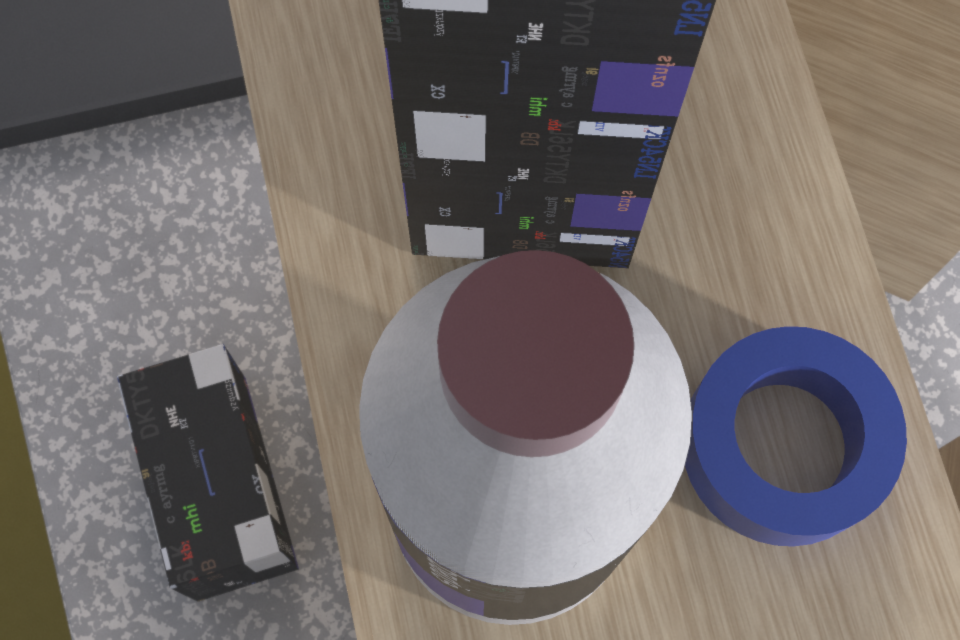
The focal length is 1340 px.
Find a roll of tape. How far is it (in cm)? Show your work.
Position in the image: (846, 398)
Opposite edges: (787, 545), (807, 327)
Size in pixels = √((807 − 787)² + (545 − 327)²) = 219 px
Physical size ≈ 5.4 cm
Depth = focal length × physical size ÷ size in pixels = 1340 × 5.4 ÷ 219 = 33.0 cm
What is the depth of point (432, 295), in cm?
24.5
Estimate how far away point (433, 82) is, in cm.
26.5
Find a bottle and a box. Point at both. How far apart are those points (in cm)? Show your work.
Bottle: pixel (522, 432), depth ≈ 19.9 cm
Box: pixel (206, 474), depth ≈ 70.6 cm
Gap across the image ≈ 16.4 cm
Depth gap = 70.6 − 19.9 = 50.7 cm
Total distance = √(gap across the image² + depth gap²) = √(16.4² + 50.7²) = 53.3 cm
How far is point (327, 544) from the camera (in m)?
0.77
